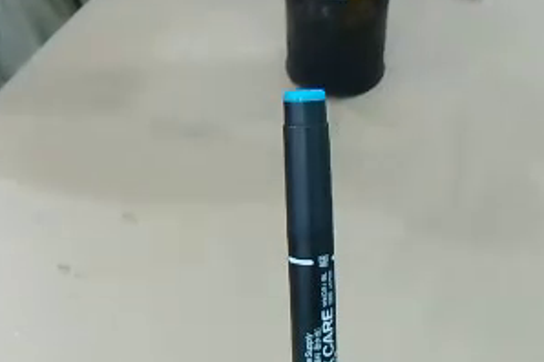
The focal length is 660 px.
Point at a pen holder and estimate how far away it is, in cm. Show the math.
Position in the image: (334, 28)
Endpoints: (287, 16), (386, 16)
Size in pixels = 386 − 287 = 99 px
True size ≈ 7.1 cm
Distance from the camera = focal length × true size / size in pixels = 660 × 7.1 / 99 = 47.3 cm
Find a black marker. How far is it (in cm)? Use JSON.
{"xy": [305, 110], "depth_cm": 11.7}
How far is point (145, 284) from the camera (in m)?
0.42
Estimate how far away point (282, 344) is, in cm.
39.7
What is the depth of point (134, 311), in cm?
41.2
